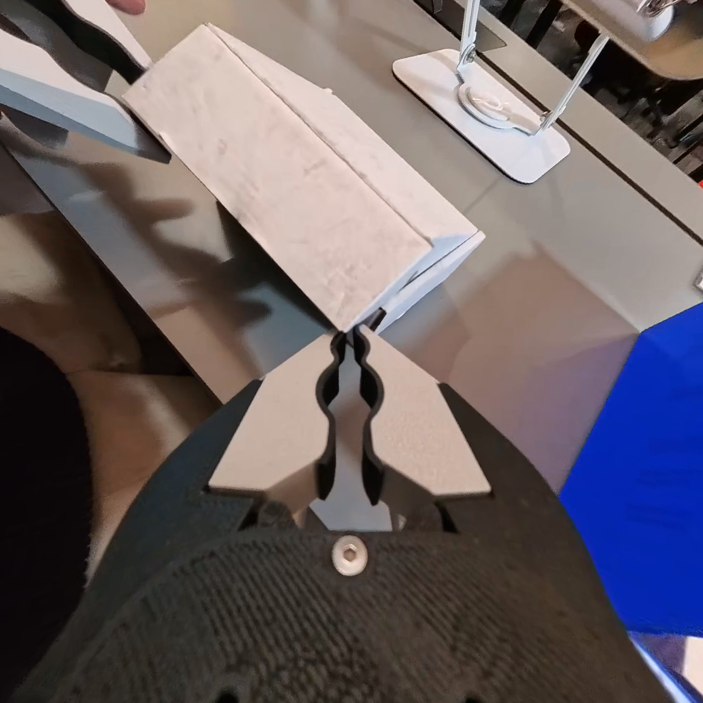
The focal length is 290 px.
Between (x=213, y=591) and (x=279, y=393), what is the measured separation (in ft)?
0.17

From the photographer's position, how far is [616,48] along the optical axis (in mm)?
1492

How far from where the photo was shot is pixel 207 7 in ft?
1.01

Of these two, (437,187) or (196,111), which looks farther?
(437,187)

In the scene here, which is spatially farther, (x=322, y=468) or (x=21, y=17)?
(x=21, y=17)

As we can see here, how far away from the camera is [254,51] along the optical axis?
5.60 inches

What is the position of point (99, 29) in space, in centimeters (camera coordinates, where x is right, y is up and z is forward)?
(-11.3, 14.4, 13.2)

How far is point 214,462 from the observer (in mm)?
69

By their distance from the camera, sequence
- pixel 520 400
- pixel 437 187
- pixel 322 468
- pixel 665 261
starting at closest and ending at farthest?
pixel 322 468 < pixel 520 400 < pixel 437 187 < pixel 665 261

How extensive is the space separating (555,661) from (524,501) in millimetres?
26

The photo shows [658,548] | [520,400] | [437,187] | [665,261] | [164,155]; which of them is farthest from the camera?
[665,261]

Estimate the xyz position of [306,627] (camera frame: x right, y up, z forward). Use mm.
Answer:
(-6, -39, 42)

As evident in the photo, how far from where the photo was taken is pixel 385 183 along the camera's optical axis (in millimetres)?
130

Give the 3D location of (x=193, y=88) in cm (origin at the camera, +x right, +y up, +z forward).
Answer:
(-7.0, 11.7, 13.1)

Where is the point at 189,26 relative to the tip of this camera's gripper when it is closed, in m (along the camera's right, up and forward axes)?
(-0.158, 0.304, 0.136)

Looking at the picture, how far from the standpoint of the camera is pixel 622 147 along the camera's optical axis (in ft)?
1.50

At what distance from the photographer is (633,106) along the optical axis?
2.60 metres

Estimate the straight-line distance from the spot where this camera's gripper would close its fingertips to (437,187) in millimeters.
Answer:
223

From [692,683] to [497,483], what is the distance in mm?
180

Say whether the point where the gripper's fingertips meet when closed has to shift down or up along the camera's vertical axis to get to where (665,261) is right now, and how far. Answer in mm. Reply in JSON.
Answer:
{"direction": "up", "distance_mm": 94}

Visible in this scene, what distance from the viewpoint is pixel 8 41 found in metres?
0.12

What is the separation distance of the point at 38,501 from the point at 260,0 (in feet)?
1.72

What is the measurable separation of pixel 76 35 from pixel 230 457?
204mm

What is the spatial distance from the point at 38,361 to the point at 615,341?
461 mm

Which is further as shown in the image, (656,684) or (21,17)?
(21,17)

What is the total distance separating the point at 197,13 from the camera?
0.30m

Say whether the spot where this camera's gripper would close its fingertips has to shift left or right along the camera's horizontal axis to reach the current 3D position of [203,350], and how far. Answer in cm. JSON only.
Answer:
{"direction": "left", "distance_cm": 8.7}
